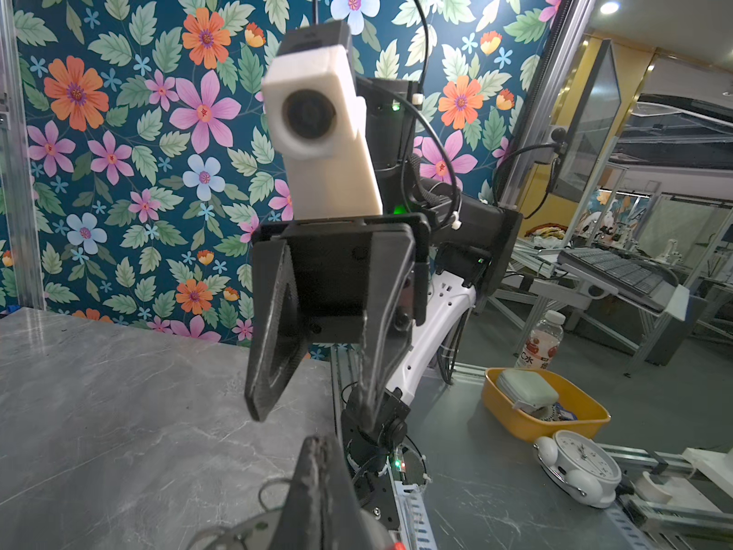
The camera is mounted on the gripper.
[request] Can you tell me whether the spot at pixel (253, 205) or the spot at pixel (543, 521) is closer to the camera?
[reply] the spot at pixel (543, 521)
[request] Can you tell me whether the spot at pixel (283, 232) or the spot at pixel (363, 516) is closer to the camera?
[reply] the spot at pixel (363, 516)
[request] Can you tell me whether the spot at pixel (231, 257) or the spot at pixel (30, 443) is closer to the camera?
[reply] the spot at pixel (30, 443)
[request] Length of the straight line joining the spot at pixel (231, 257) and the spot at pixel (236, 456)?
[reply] 0.401 m
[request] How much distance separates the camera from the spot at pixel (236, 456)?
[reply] 0.451 m
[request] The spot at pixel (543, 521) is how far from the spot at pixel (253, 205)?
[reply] 0.749 m
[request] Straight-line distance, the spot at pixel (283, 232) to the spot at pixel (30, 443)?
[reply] 0.523 m
